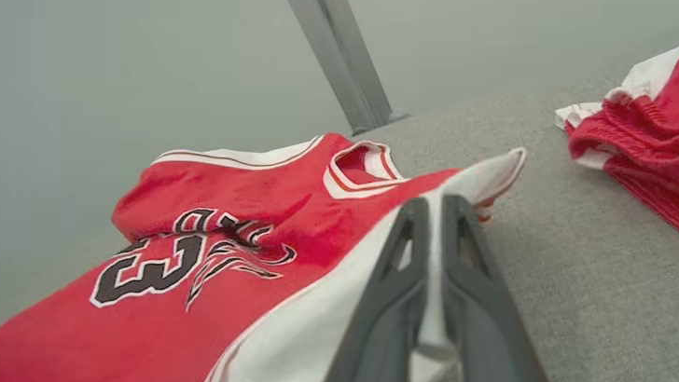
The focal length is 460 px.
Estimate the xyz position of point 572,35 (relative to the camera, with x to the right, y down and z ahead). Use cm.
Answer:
(34.9, -23.5, 63.8)

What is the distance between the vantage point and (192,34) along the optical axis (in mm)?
693

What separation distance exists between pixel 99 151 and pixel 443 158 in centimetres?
66.8

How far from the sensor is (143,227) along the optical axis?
359mm

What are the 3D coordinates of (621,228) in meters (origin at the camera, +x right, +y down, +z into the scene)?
(0.146, 0.020, 0.220)

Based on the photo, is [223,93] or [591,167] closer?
[591,167]

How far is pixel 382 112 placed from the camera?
74.4cm

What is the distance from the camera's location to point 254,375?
0.145m

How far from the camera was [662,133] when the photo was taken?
0.224 metres

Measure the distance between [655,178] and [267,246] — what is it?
8.90 inches

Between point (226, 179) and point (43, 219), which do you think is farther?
point (43, 219)

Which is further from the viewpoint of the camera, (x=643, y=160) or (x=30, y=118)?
(x=30, y=118)

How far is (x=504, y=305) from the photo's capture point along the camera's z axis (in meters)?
0.070

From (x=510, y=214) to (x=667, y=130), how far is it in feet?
0.316

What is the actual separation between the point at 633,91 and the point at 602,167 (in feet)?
0.164

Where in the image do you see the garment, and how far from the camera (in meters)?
[147,323], 0.293 meters

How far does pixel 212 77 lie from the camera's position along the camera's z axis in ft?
2.384

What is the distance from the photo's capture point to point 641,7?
604 millimetres
